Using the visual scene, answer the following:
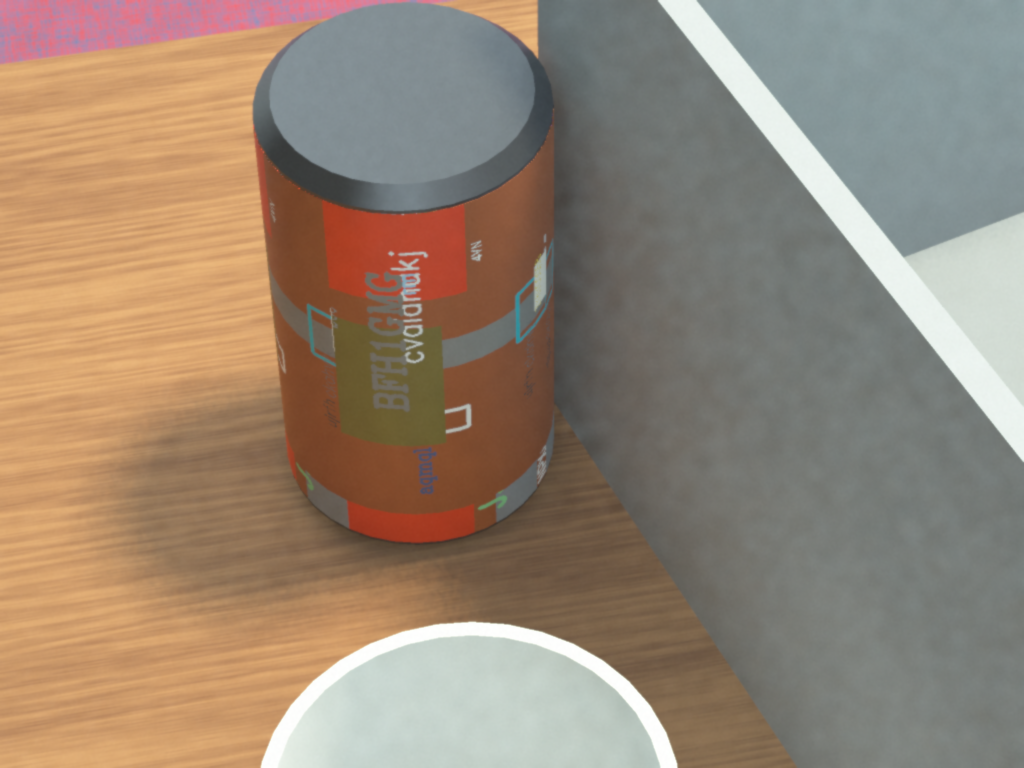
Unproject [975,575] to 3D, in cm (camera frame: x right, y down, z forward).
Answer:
(8.6, 3.5, 54.5)

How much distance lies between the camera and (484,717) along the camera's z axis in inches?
23.71

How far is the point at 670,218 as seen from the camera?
0.626 m

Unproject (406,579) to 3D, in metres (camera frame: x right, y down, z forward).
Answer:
(-0.025, 0.047, 0.709)

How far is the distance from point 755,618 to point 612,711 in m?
0.092

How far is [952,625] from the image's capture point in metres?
0.563

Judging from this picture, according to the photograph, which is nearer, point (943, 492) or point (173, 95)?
point (943, 492)

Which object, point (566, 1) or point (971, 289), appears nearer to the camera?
point (566, 1)

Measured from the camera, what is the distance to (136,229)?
2.585ft

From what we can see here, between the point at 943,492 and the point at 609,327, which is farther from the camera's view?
the point at 609,327

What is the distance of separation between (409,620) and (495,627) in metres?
0.121

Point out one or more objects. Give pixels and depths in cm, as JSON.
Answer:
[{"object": "can", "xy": [411, 267], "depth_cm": 63.9}]

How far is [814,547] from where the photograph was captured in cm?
61.5

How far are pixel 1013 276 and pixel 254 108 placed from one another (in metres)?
0.226

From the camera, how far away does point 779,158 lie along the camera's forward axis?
1.845ft

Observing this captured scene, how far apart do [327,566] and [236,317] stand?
0.283 ft

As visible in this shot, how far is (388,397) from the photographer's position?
2.201 ft

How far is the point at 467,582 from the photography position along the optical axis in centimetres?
70.8
